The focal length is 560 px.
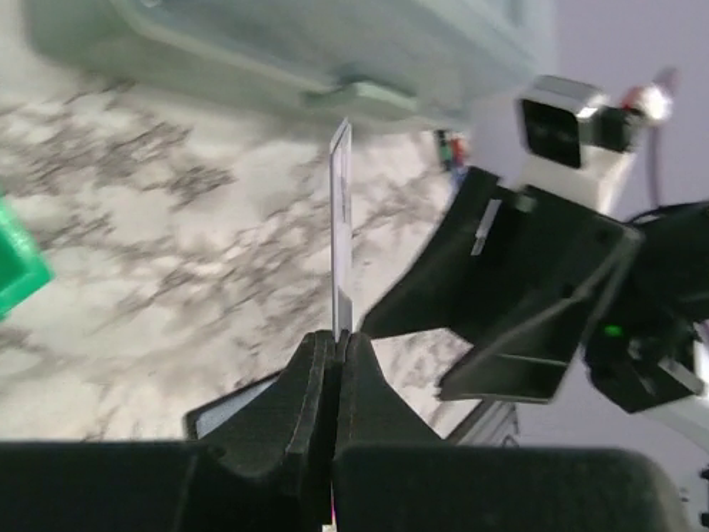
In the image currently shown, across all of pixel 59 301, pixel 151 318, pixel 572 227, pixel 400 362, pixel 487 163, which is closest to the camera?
pixel 572 227

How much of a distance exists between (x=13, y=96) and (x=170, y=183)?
11.6 centimetres

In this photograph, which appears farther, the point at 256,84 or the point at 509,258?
the point at 256,84

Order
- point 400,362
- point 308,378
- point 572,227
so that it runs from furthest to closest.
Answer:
point 400,362, point 572,227, point 308,378

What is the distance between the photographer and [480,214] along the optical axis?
315 millimetres

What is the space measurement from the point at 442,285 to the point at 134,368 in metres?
0.220

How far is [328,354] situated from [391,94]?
0.334m

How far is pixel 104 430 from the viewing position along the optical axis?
364mm

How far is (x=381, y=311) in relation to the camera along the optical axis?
0.291 metres

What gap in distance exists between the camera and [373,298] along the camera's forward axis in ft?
2.102

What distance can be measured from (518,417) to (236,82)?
0.828 metres

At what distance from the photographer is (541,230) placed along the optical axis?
308 millimetres

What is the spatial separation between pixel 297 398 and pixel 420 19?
0.307m

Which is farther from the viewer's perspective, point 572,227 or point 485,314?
point 485,314

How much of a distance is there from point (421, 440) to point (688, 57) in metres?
0.868

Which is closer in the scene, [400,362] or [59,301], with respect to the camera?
[59,301]

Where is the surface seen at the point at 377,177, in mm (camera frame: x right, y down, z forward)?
(27, -104, 664)

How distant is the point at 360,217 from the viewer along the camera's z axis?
62.9cm

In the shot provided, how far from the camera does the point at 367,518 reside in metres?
0.030

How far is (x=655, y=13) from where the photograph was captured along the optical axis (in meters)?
0.764

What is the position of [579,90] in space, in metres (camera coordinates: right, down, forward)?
(0.118, -0.092, 0.290)

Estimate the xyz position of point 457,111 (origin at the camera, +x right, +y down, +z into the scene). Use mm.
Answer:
(105, -158, 573)

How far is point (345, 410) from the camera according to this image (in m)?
0.089
